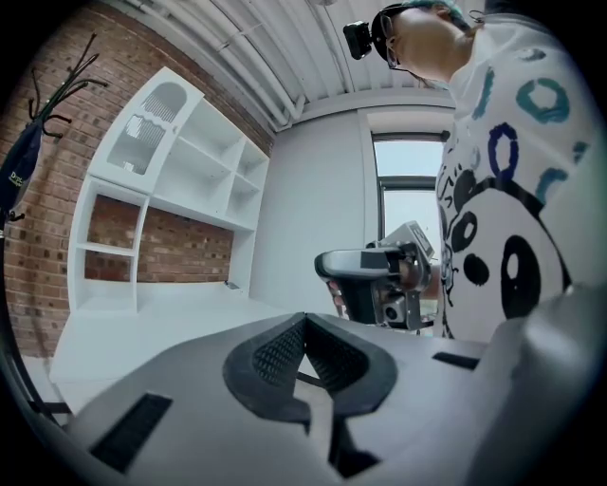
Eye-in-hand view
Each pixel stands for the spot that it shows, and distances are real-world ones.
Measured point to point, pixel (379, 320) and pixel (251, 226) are 39.0 inches apart.
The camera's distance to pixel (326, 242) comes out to 44.7 inches.
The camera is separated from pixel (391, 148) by 51.2 inches.
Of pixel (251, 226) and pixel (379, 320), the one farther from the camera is pixel (251, 226).
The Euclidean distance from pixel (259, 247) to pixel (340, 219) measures 32.2 inches.
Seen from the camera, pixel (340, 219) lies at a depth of 44.1 inches.
